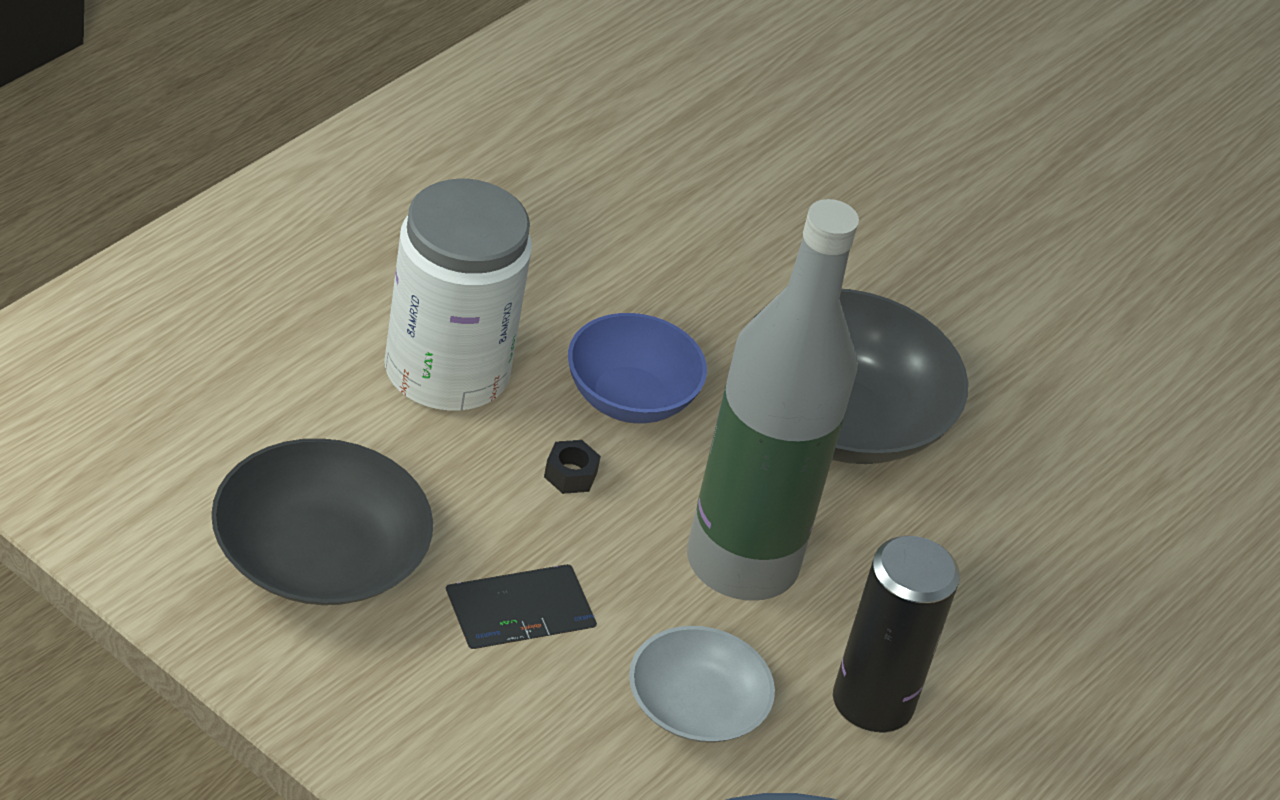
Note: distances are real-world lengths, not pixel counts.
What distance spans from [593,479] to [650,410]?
61 millimetres

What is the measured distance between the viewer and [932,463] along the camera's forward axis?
2.019 m

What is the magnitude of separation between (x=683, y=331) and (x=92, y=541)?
0.433m

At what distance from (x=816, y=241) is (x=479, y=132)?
535 mm

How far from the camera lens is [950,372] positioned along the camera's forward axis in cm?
203.4

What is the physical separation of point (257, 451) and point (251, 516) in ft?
0.140

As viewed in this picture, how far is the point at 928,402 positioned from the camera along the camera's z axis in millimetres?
2037

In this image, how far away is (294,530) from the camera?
74.16 inches

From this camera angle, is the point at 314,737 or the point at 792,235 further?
the point at 792,235

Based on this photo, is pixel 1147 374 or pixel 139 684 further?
pixel 139 684

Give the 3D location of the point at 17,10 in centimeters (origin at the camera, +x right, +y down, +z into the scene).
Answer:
(-72.2, -45.2, 341.6)

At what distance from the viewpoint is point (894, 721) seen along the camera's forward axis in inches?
72.16

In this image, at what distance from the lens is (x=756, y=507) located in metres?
1.844

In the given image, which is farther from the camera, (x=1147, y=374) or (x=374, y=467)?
(x=1147, y=374)

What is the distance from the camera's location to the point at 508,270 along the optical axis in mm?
1907

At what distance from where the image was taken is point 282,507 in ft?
6.216

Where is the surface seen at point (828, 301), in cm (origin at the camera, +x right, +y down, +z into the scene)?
(11.2, -5.9, 175.0)
